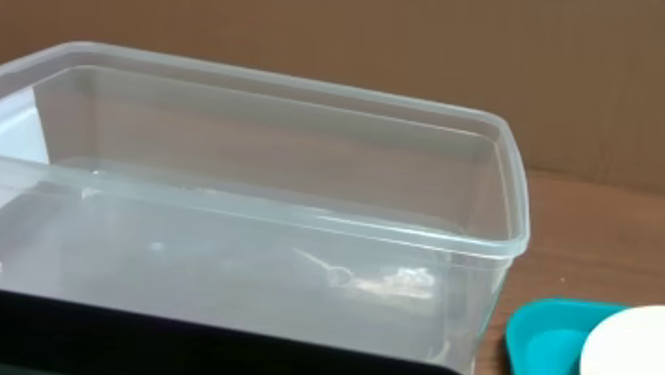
- What distance separates the spot at pixel (226, 344) from the camera (inches)?
- About 11.5 in.
- depth of the spot at pixel (278, 221)
[inches]
- About 10.7 in.
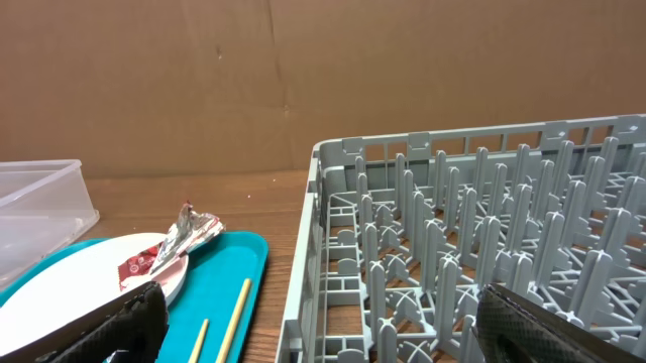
- What distance separates the spot at pixel (534, 174) from the camera (inches)?
- About 17.7 in.
- depth of the spot at pixel (312, 274)
[inches]
- About 10.5 in.
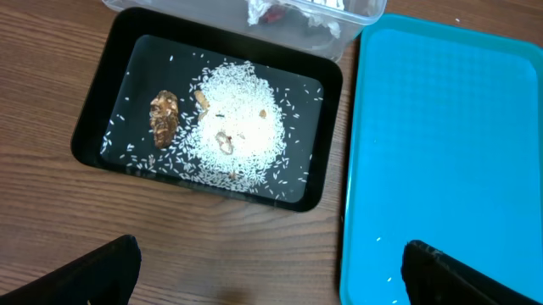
- What distance separates the spot at pixel (196, 90) from the camera (inches)?
- About 13.4 in.
- depth of the spot at pixel (507, 30)
[inches]
- About 16.7 in.
